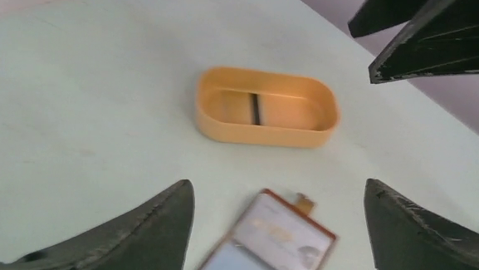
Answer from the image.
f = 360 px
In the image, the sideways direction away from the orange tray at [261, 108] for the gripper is right.
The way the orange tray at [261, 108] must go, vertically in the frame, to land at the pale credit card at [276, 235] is down.
